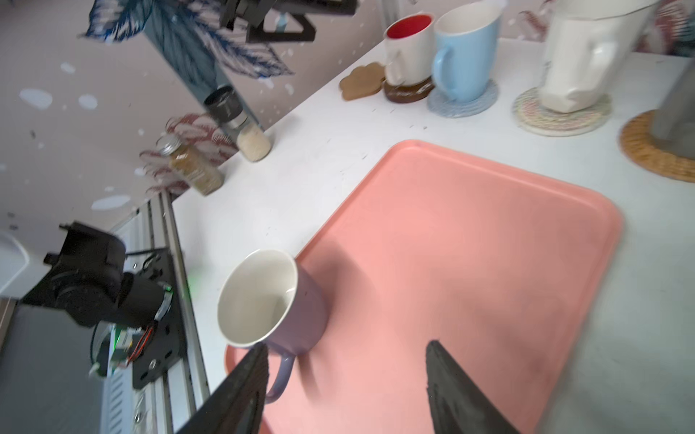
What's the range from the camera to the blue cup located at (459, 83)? 367 mm
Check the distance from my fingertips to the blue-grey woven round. 413 mm
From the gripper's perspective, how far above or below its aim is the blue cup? 86 mm up
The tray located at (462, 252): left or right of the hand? right
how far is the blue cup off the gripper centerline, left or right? 175 mm to the right
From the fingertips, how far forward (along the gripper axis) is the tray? 160 mm
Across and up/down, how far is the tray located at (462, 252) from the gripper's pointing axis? 130 mm to the right / 70 mm down
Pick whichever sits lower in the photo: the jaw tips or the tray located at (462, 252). the jaw tips
